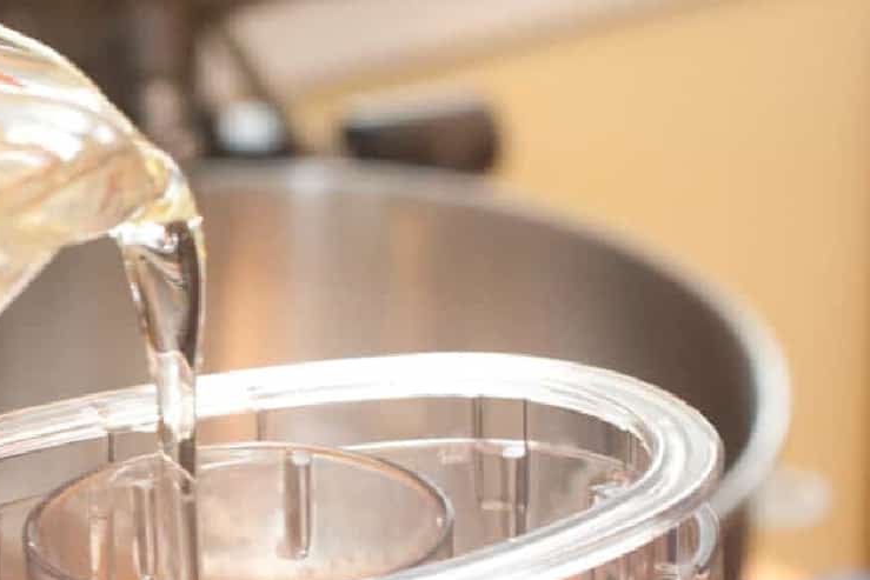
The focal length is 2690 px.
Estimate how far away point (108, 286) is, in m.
0.568
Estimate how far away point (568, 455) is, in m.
0.358
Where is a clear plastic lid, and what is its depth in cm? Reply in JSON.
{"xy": [398, 411], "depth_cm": 37.3}
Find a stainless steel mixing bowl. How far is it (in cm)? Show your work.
Pixel: (392, 301)
Opposite edges: (32, 287), (766, 337)
Size in pixels = √((766 - 32)² + (337 - 287)²) = 736 px
Actual size ≈ 16.4 cm
Distance from the camera = focal length × actual size / size in pixels = 2690 × 16.4 / 736 = 59.9 cm
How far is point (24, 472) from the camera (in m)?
0.363
